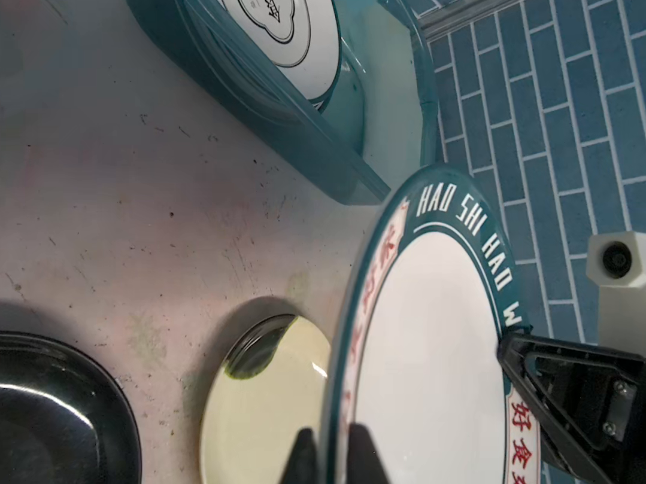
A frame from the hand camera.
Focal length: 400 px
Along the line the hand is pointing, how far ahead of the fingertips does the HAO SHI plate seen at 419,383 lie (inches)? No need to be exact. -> 2
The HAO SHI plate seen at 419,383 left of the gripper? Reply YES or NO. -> NO.
